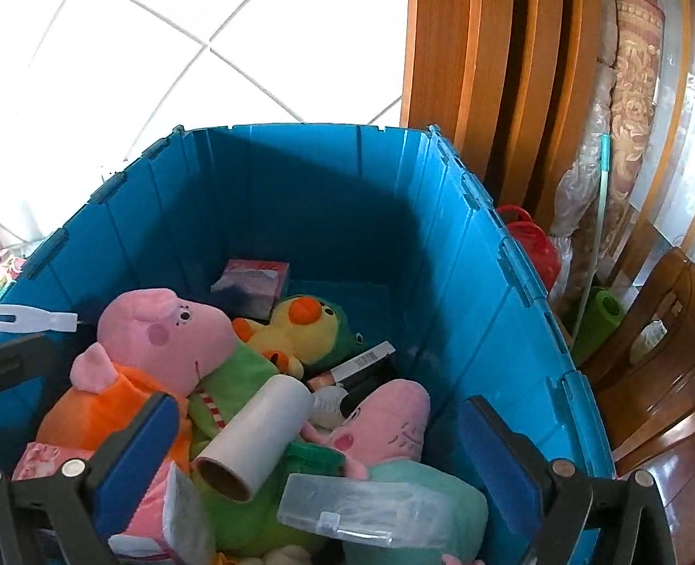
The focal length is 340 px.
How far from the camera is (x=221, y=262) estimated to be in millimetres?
585

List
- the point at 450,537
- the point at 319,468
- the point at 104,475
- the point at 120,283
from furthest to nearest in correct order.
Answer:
the point at 120,283 → the point at 319,468 → the point at 450,537 → the point at 104,475

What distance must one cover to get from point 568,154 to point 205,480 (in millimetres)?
987

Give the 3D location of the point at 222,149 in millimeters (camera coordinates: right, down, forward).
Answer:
(-193, -213, 480)

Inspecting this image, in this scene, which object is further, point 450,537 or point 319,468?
point 319,468

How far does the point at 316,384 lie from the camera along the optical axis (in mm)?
419

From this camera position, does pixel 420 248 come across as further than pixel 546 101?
No

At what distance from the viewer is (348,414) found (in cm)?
34.9

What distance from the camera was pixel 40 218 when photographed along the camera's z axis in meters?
0.705

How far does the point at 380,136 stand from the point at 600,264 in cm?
99.4

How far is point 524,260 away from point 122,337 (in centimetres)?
29.4

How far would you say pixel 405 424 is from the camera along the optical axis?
9.72 inches

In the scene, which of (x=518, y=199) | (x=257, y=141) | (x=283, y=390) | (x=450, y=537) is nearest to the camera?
(x=450, y=537)

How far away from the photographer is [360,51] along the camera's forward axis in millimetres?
641

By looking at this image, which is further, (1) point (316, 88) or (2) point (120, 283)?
(1) point (316, 88)

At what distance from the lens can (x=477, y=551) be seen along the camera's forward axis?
5.96 inches

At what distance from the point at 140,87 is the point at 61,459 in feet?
2.620

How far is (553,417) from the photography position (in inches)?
5.50

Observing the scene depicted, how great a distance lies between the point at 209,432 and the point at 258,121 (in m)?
0.708

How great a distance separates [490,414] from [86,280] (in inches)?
13.20

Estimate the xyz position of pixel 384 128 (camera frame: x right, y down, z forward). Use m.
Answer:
(0.058, -0.228, 0.465)

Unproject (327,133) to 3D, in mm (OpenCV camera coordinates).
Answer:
(-25, -222, 467)

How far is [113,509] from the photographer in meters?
0.055
